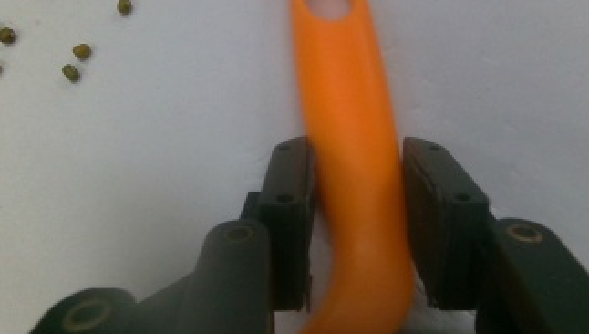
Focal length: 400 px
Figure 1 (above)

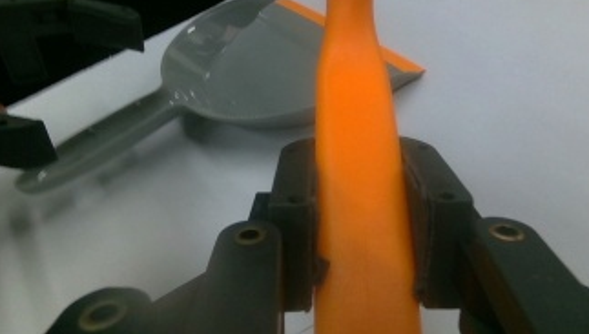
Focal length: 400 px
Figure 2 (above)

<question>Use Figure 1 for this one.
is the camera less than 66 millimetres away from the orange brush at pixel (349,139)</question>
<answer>No.</answer>
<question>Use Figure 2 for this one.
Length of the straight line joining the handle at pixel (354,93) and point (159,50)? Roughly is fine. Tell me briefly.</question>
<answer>My estimate is 341 millimetres.</answer>
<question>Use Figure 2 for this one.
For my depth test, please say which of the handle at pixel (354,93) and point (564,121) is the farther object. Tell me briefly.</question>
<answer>Point (564,121), I'd say.</answer>
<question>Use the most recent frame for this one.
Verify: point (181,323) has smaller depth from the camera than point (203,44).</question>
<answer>Yes.</answer>
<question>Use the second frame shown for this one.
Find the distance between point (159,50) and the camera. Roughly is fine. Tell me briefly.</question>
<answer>It's roughly 383 millimetres from the lens.</answer>
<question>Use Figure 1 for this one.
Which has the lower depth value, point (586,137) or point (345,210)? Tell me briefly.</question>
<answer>Closer: point (345,210)</answer>
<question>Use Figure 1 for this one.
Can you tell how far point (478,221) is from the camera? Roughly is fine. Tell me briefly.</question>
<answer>Point (478,221) sits about 67 millimetres away.</answer>
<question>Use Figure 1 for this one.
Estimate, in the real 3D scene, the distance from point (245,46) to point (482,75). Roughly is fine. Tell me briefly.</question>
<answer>I get 74 millimetres.</answer>
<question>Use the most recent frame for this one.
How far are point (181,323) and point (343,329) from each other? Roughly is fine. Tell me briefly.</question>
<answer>I'd say 29 millimetres.</answer>
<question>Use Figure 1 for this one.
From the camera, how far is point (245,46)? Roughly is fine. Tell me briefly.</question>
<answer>It's roughly 123 millimetres from the lens.</answer>
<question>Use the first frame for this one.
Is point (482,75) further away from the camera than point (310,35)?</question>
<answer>Yes.</answer>
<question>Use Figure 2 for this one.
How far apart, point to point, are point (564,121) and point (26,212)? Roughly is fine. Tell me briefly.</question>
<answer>They're about 349 millimetres apart.</answer>
